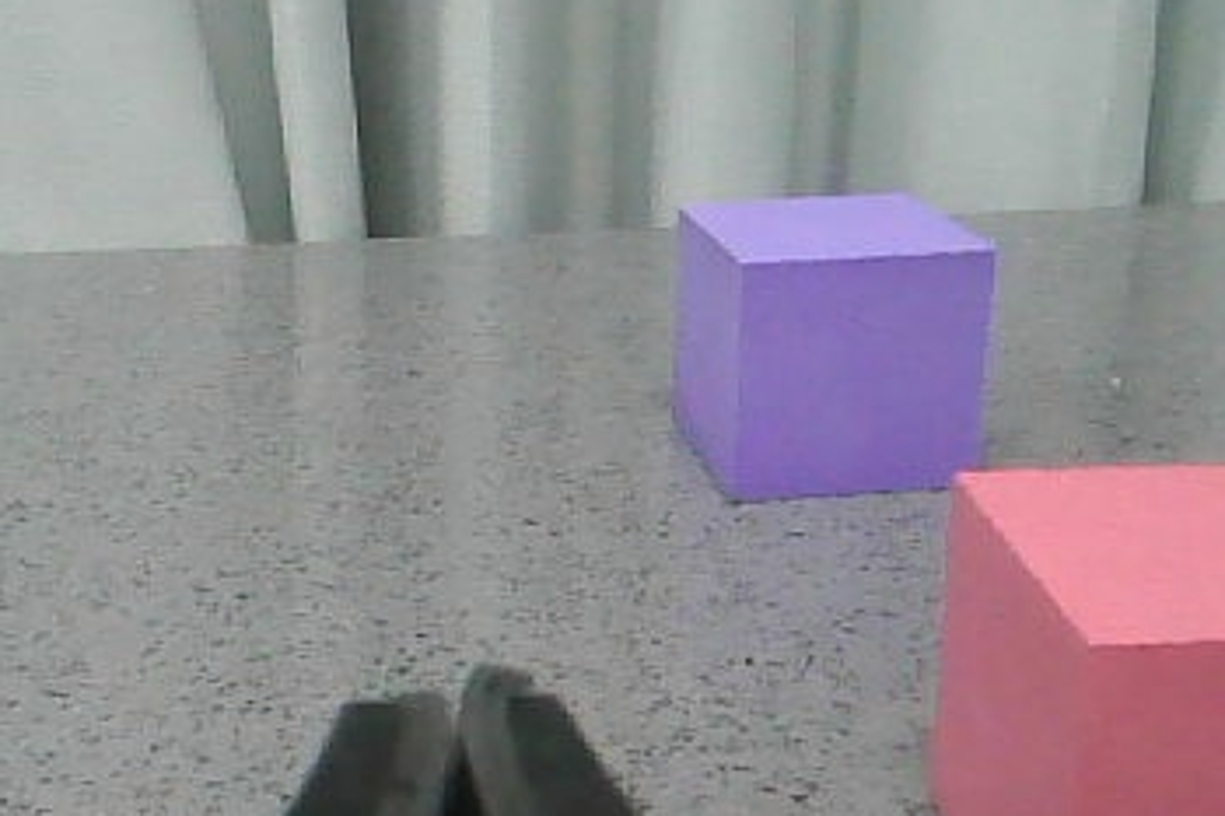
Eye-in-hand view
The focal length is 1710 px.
**Question:** Could you tell me the width of the purple cube @ 831,313 in inches?
**Answer:** 3.1 inches.

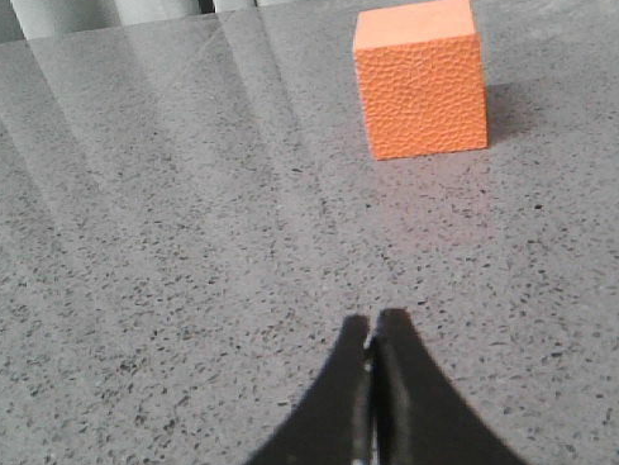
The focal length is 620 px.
**Question:** Could you tell me the width of the orange block @ 418,51 in inches?
**Answer:** 2.3 inches.

